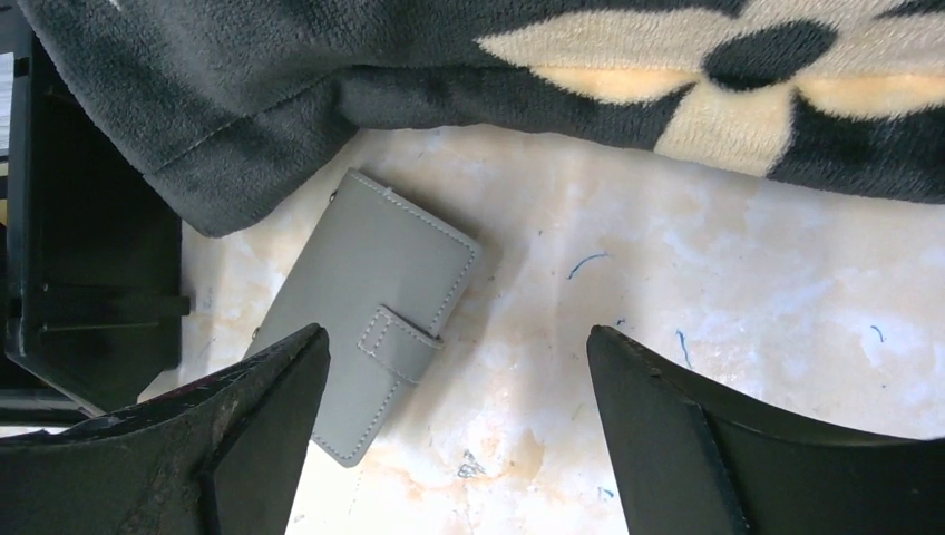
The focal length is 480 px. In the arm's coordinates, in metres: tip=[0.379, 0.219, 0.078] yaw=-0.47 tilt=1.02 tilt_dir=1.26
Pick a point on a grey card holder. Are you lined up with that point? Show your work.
Grey card holder: at (376, 284)
Where the gripper would land if lowered vertically: (496, 337)
Gap right in the image ≈ -0.046 m
Gap up in the image ≈ 0.022 m
Image right, in the arm's axes = (cos(yaw), sin(yaw)) = (cos(-0.47), sin(-0.47)) = (0.892, -0.453)
Image up, in the arm's axes = (-sin(yaw), cos(yaw)) = (0.453, 0.892)
Move = gap right × image right + gap up × image up = -0.046 × (0.892, -0.453) + 0.022 × (0.453, 0.892) = (-0.031, 0.040) m
Goal = tip + move = (0.379, 0.219) + (-0.031, 0.040) = (0.348, 0.259) m
Distance to move = √((-0.031)² + 0.040²) = 0.051 m
Lined up (within 0.02 m)? 0.051 ≥ 0.02, so no
